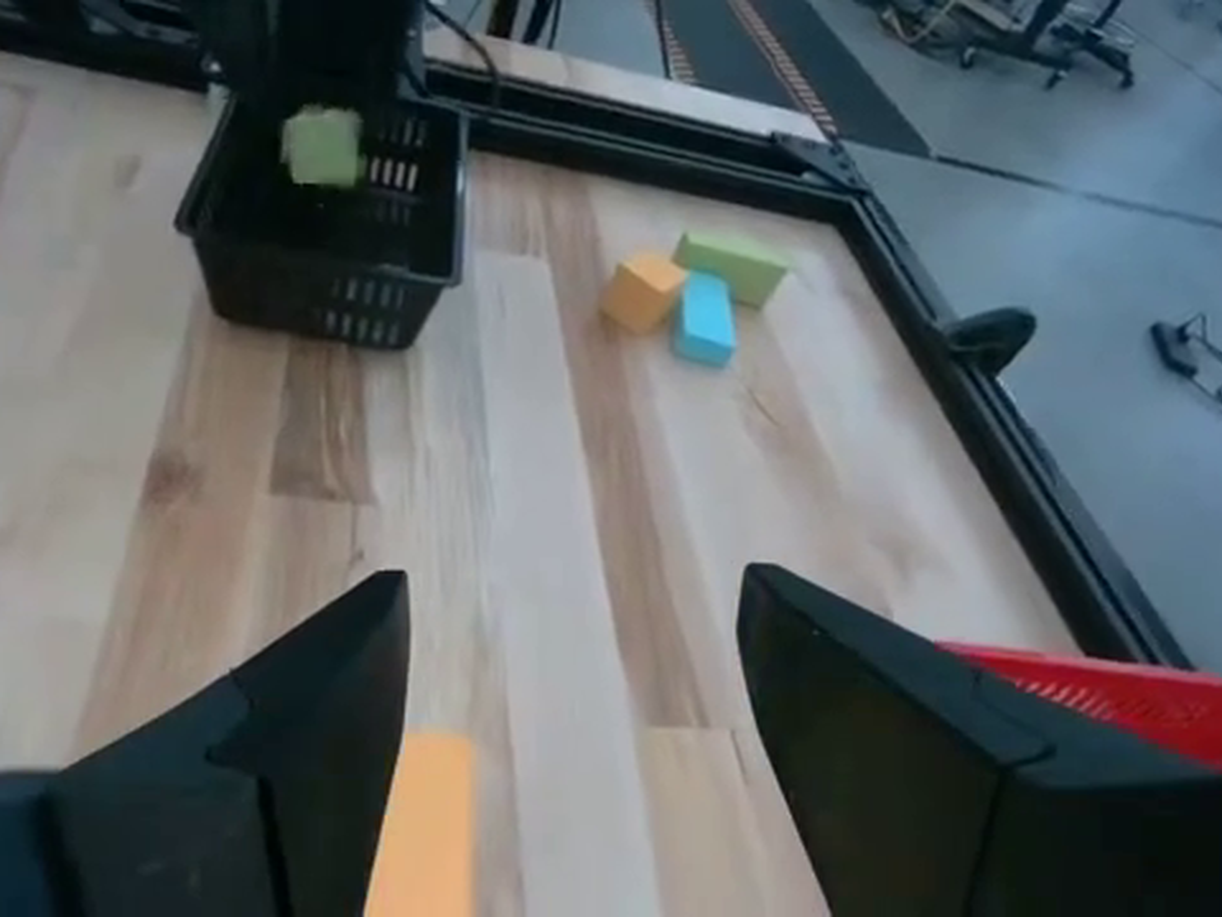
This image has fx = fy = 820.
Operator: Looking at the picture, what's the actual width of the cube?
Robot: Roughly 3.8 centimetres.
Operator: distance camera the orange block
Robot: Close to 21.9 centimetres.
Operator: What's the camera's distance to the cube?
Robot: Approximately 39.2 centimetres.
